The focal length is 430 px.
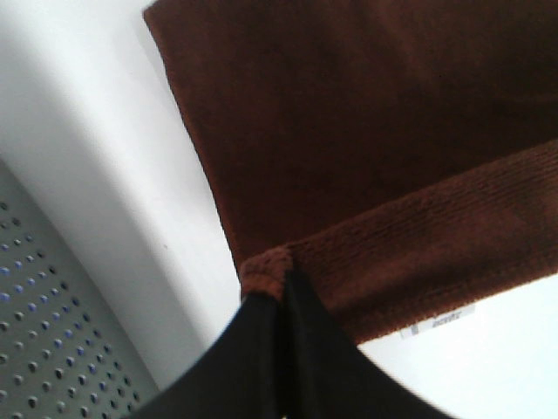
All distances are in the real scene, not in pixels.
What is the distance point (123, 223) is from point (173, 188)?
38 mm

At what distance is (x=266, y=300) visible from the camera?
98mm

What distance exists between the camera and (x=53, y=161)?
0.867 feet

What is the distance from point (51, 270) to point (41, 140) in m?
0.078

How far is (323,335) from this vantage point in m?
0.085

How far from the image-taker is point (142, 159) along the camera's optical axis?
0.265m

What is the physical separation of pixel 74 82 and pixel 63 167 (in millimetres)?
51

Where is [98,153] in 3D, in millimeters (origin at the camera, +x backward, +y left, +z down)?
(-264, 109, -23)

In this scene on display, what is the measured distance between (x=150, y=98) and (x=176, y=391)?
22.2 cm

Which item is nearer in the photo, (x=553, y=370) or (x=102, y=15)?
(x=102, y=15)

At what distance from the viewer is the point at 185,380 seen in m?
0.070

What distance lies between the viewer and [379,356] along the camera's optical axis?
0.906 feet

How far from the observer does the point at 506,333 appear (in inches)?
10.80

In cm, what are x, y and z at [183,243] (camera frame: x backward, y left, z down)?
(-27.0, 5.9, 3.3)

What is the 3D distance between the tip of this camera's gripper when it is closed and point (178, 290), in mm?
167

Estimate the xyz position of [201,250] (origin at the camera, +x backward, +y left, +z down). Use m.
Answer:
(-0.270, 0.047, 0.038)

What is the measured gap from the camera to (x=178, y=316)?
27.4 centimetres

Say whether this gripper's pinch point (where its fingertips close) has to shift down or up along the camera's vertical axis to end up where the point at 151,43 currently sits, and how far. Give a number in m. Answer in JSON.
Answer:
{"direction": "up", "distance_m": 0.119}

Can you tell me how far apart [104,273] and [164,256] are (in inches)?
1.54

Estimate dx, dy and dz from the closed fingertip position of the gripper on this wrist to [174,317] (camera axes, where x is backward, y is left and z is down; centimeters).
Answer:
(-15.3, 6.5, 4.9)

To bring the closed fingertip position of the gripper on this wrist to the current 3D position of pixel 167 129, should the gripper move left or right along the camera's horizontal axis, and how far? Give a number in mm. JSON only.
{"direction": "left", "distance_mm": 67}

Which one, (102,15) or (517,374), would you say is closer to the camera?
(102,15)

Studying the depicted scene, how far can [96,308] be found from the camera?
26.5 centimetres

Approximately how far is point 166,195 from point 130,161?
0.030 m
